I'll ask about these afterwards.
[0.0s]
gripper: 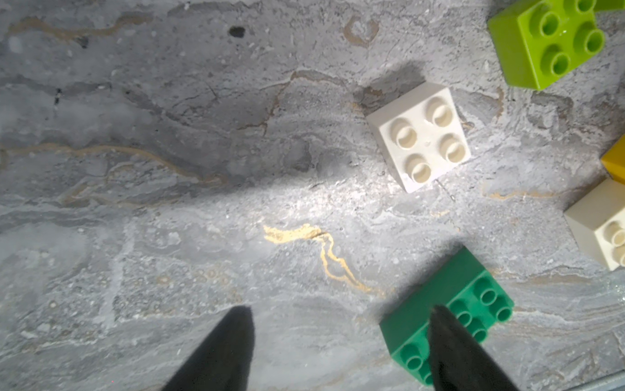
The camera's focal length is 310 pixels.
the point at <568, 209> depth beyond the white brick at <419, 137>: 5 centimeters
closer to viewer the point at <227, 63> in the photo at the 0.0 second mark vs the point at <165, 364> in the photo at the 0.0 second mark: The point at <227, 63> in the photo at the 0.0 second mark
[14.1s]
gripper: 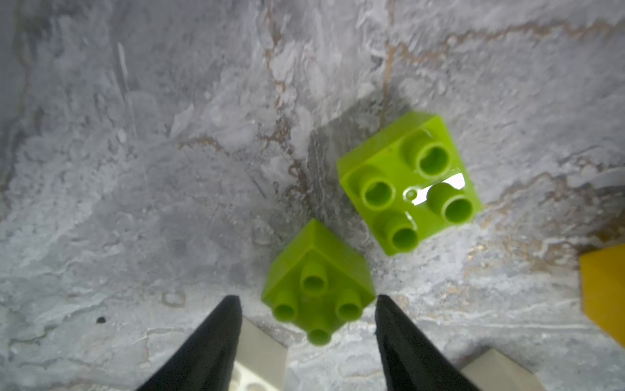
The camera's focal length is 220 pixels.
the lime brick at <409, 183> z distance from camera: 6 centimeters
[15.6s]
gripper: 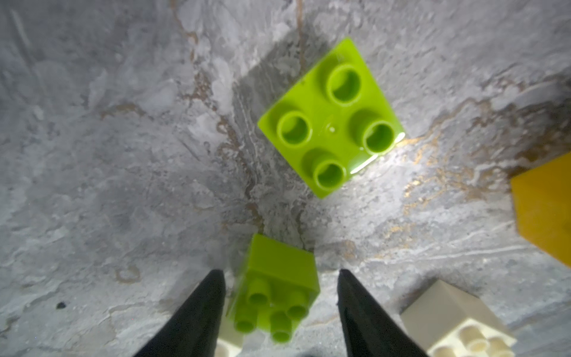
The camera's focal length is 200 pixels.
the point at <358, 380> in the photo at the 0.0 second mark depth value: 20 centimeters
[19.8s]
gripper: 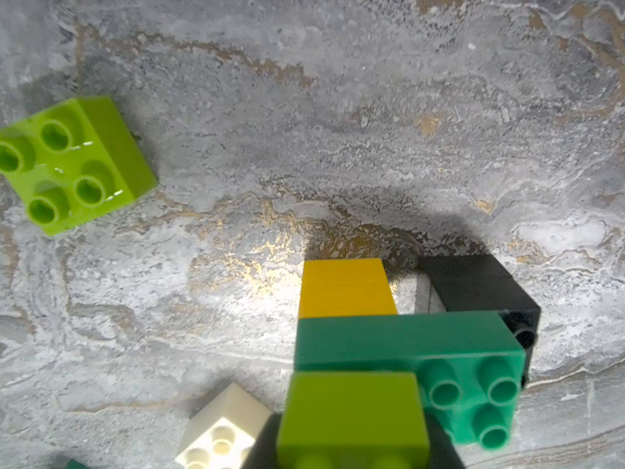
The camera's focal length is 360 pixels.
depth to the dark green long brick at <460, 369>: 8 centimeters
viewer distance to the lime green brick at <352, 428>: 7 centimeters
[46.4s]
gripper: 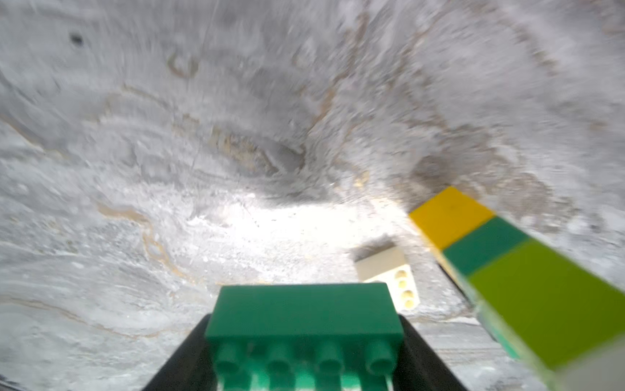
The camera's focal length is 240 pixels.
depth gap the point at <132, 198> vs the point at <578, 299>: 6 centimeters
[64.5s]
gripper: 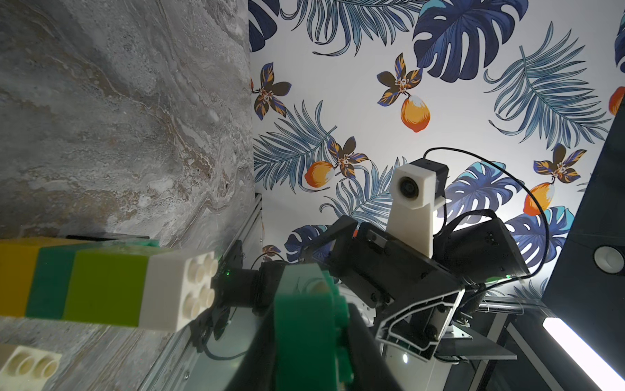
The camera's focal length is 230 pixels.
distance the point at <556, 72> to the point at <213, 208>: 85 centimeters
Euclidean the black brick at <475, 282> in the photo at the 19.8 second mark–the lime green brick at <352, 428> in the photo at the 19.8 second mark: 8 centimeters
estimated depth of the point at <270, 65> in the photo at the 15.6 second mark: 7 centimeters
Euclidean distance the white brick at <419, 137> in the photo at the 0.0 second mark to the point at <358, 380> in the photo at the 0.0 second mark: 15 centimeters
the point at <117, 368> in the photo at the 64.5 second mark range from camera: 23 centimeters
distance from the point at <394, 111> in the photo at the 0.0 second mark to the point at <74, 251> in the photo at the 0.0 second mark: 15 centimeters
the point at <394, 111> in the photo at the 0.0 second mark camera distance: 12 centimeters
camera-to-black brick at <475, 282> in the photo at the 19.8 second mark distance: 12 centimeters
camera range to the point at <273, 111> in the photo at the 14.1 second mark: 8 centimeters
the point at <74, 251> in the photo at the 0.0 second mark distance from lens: 15 centimeters
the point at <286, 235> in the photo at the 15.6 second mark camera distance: 10 centimeters
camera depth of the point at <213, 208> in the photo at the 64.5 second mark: 40 centimeters
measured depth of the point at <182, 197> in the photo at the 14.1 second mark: 9 centimeters
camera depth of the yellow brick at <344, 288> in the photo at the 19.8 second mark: 12 centimeters
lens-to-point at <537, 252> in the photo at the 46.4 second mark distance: 10 centimeters
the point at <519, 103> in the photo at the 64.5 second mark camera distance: 59 centimeters
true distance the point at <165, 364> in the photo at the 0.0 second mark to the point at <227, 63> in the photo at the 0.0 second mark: 14 centimeters
